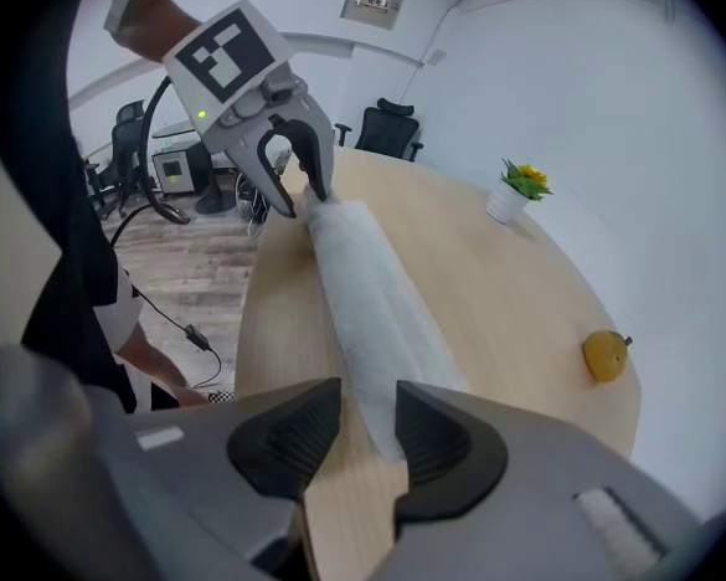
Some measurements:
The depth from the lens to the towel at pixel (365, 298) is 0.170 m.
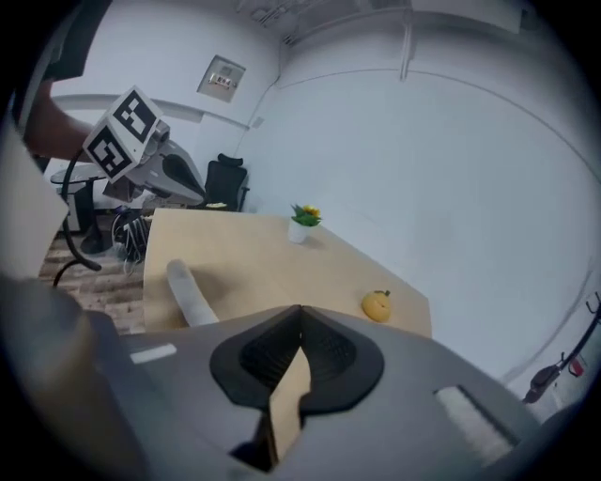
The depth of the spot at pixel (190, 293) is 0.232 m.
